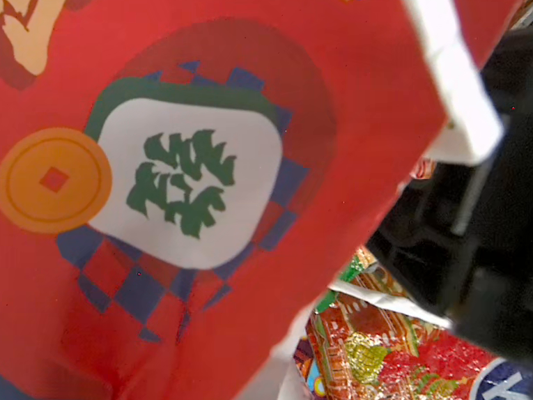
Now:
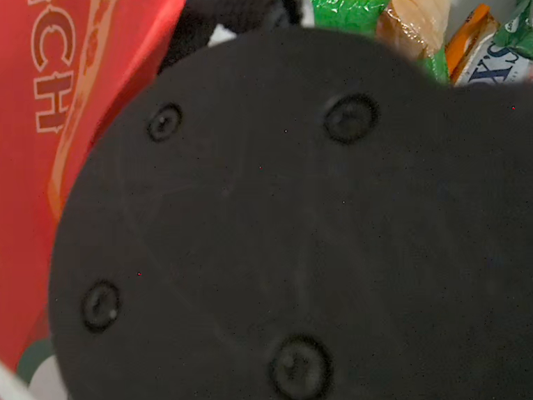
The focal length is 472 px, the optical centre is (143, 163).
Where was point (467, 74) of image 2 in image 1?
[522, 24]
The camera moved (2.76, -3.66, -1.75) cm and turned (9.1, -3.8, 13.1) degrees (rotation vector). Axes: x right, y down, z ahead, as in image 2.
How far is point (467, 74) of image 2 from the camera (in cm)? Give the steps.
Same point in image 1: (522, 24)
Lens distortion: small, but non-square pixels can throw off triangulation
Depth by eye: about 33.1 cm
